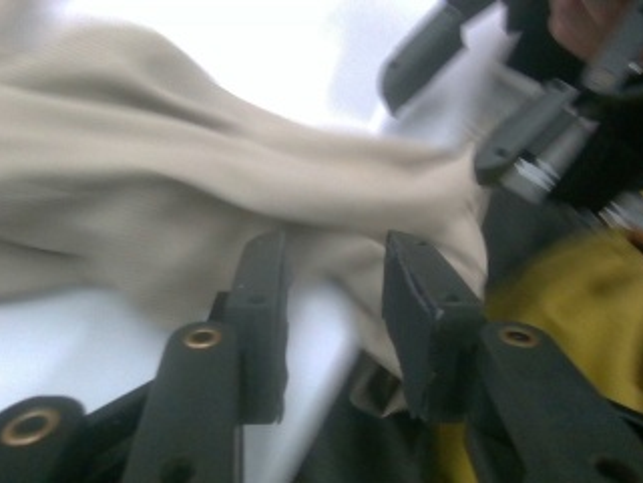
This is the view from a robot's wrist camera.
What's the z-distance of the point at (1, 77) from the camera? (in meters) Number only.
0.134

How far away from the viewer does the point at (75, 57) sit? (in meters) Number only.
0.131

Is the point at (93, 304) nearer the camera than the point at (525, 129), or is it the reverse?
point at (93, 304)

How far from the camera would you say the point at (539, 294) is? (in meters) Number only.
0.244

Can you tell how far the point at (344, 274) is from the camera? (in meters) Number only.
0.143

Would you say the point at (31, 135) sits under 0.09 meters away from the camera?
no

